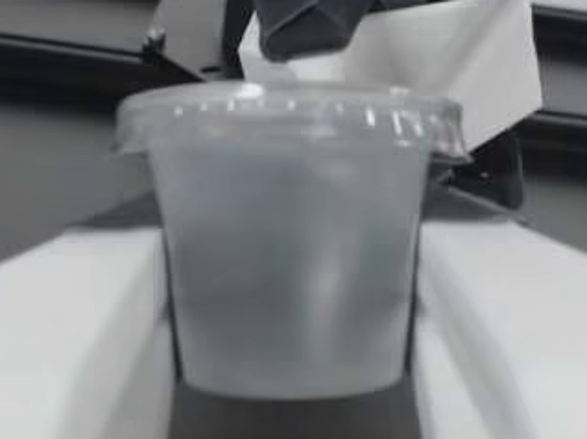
I want to know how far the spot at pixel (338,415) is from the camera. I need it in cm. Format: JSON Answer: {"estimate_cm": 39.2}
how far apart the spot at pixel (338,415) and the spot at pixel (226,21)
I need it in cm. Format: JSON Answer: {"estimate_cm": 26.0}
So how far away from us is the spot at pixel (226,21) in this picture, in cm? Format: JSON Answer: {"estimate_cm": 58.8}
From the viewpoint of this shot, is the spot at pixel (113,192) under 25 centimetres away? Format: JSON Answer: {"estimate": false}
Guess how far the spot at pixel (536,144) is from the lens. I need it in cm. Format: JSON Answer: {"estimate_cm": 59.0}
